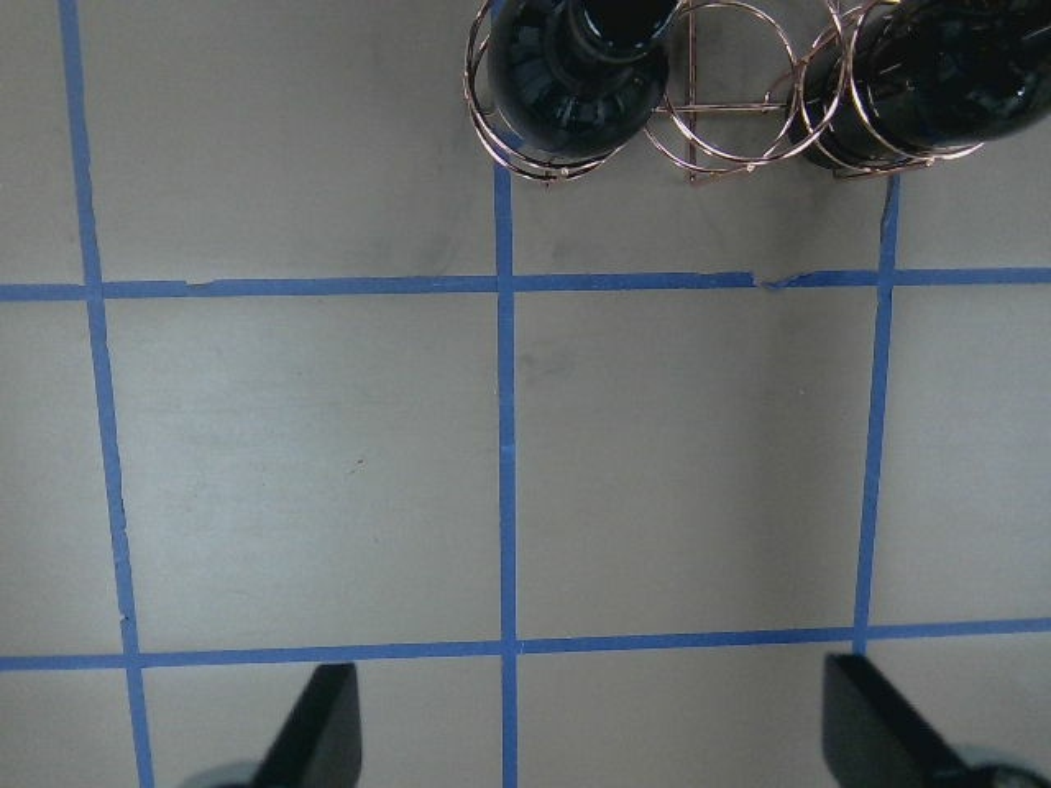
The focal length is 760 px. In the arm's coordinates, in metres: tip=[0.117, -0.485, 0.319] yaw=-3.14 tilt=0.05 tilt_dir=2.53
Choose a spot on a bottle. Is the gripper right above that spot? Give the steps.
Bottle: at (596, 91)
Spot straight below the gripper: (528, 425)
Gap right in the image ~ 0.020 m
Gap up in the image ~ 0.152 m
Image right, in the arm's axes = (cos(yaw), sin(yaw)) = (cos(-3.14), sin(-3.14)) = (-1.000, -0.002)
Image up, in the arm's axes = (-sin(yaw), cos(yaw)) = (0.002, -1.000)
Move = gap right * image right + gap up * image up = 0.020 * (-1.000, -0.002) + 0.152 * (0.002, -1.000) = (-0.020, -0.152) m
Goal = tip + move = (0.117, -0.485) + (-0.020, -0.152) = (0.097, -0.637) m
Distance to move = sqrt((-0.020)**2 + (-0.152)**2) = 0.153 m
Lined up (within 0.02 m)? 0.153 >= 0.02, so no
